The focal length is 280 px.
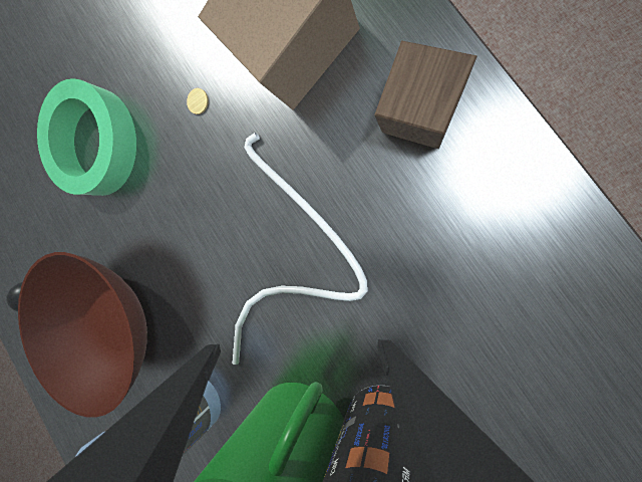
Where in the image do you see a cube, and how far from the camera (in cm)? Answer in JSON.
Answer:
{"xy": [422, 92], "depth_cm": 16.3}

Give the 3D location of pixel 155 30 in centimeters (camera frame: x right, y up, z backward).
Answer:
(-15.7, 19.9, -26.9)

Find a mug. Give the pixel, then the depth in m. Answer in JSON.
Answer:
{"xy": [266, 432], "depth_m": 0.201}

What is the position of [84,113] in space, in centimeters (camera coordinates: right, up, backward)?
(-25.8, 13.9, -31.0)

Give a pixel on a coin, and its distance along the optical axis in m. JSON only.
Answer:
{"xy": [197, 100], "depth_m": 0.260}

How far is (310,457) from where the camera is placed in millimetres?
194

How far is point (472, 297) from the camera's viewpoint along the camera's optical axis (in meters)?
0.205

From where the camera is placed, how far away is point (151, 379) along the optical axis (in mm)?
318

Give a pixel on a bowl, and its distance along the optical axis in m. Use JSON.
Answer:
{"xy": [81, 332], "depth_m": 0.334}

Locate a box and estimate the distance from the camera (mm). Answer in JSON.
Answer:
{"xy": [283, 39], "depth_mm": 175}

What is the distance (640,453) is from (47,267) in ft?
1.690

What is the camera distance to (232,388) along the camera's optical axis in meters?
0.283

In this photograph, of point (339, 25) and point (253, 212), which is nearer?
point (339, 25)

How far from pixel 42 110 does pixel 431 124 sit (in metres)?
0.383

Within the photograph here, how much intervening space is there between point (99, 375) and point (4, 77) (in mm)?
377

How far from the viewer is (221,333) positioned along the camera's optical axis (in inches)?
11.05

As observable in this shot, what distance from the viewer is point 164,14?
0.868 ft

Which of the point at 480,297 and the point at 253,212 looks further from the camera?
the point at 253,212

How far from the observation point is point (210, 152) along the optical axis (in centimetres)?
26.4

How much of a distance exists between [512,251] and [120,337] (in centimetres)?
39.3

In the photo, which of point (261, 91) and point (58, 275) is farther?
point (58, 275)

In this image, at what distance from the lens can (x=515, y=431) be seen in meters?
0.205
